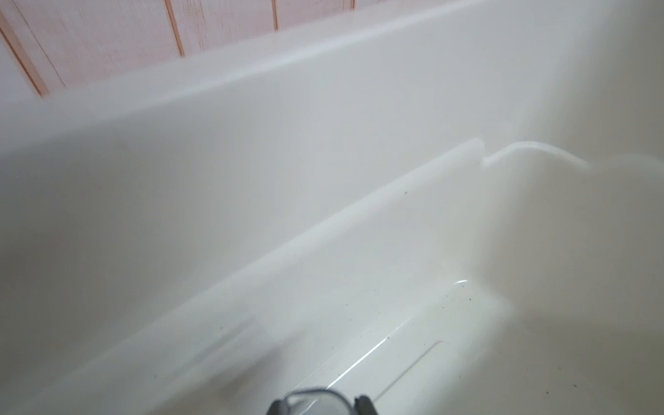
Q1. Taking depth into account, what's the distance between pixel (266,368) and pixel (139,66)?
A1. ~173 mm

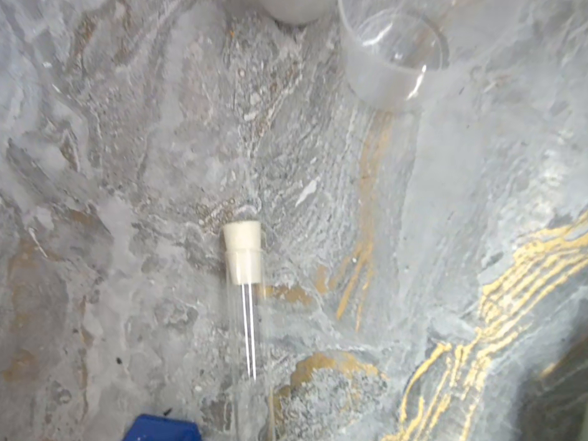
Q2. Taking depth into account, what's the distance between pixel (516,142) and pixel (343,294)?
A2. ~85 mm

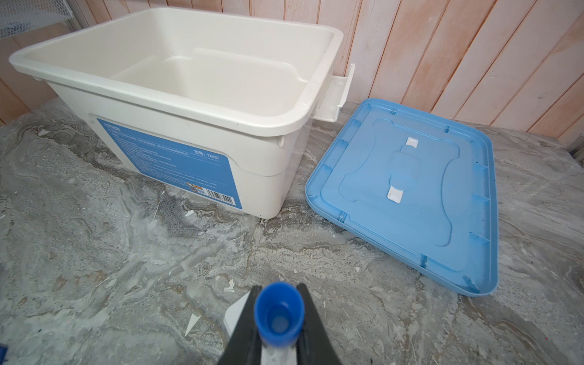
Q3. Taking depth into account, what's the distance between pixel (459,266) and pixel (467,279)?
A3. ~14 mm

